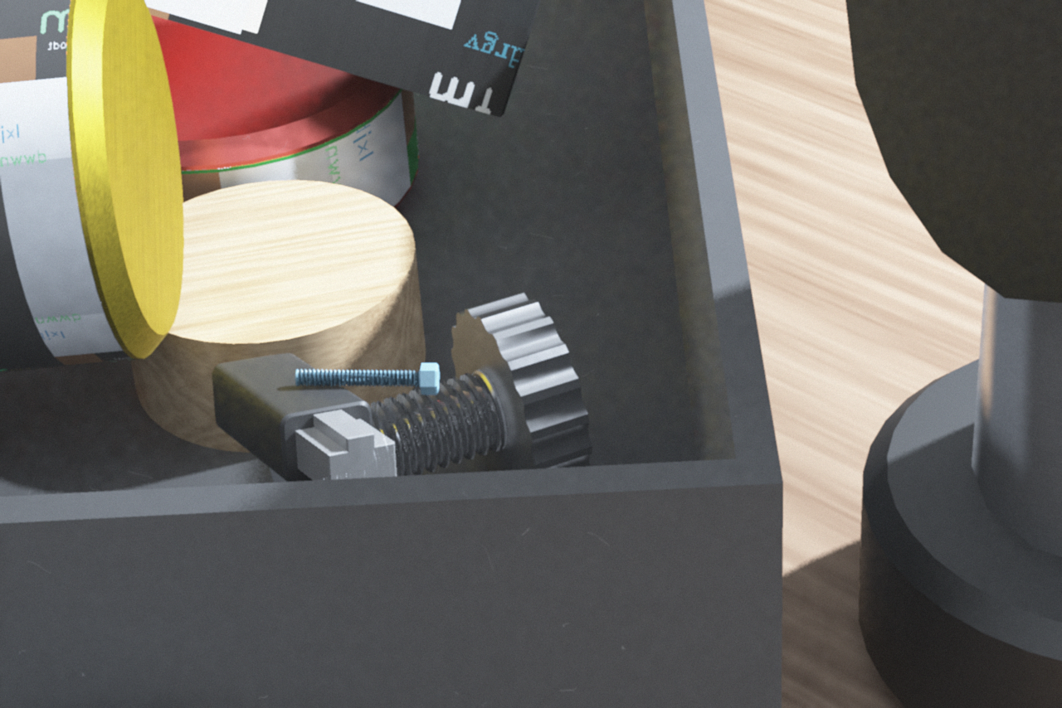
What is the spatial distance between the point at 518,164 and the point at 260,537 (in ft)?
0.74

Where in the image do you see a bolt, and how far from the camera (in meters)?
(373, 378), 0.388 meters

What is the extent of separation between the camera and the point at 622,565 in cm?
32.4

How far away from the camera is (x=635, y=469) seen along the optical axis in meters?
0.32

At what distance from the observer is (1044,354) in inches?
13.48

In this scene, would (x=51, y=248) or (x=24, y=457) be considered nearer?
(x=51, y=248)

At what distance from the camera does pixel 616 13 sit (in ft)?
1.95

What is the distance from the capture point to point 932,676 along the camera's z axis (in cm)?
36.8

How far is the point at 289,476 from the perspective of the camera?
378 mm

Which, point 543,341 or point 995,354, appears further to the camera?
point 543,341

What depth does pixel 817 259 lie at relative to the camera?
498mm

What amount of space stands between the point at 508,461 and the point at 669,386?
4.9cm

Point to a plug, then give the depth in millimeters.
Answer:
(299, 422), 376 millimeters

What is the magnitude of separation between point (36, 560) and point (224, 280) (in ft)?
0.45

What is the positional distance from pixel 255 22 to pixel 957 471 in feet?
0.58

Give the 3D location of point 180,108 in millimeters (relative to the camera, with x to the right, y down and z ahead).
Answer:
(-76, -53, 492)

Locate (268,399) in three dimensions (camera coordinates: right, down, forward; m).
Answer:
(-0.044, 0.008, 0.384)

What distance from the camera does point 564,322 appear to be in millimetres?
479

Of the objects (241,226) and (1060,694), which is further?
(241,226)
